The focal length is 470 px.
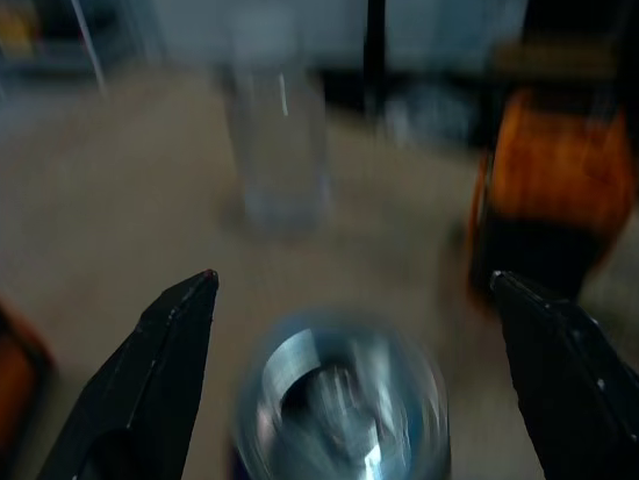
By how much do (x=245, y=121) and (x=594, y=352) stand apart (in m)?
0.209

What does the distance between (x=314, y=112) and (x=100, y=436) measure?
210 millimetres

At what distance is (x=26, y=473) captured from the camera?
7.61 inches

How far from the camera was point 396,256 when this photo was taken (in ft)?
0.907

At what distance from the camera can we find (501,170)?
0.208m

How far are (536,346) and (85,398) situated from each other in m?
0.077

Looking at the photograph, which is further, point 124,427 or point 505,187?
point 505,187

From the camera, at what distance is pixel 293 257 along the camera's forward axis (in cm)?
27.8

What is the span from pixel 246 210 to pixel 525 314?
0.232 m

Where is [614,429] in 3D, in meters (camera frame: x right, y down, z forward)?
(0.041, 0.026, 0.064)

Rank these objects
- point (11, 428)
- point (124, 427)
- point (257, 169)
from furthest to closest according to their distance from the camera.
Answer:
point (257, 169) > point (11, 428) > point (124, 427)

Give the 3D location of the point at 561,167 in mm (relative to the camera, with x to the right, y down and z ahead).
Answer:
(103, -31, 195)

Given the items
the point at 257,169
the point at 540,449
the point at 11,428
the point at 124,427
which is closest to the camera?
the point at 124,427

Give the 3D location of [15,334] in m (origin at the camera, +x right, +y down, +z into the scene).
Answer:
(-0.122, 0.038, 0.186)

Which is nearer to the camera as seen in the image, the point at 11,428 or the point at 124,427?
the point at 124,427

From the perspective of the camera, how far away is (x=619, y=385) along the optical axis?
69 mm

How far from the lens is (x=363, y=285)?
26.1 centimetres

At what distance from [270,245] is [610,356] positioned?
0.225 metres

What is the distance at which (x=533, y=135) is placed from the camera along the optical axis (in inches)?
8.40

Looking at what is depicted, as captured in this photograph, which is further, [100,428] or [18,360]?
[18,360]

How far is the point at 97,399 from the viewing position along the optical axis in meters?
0.067

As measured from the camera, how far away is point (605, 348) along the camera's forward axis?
0.075m

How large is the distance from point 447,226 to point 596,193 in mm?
111
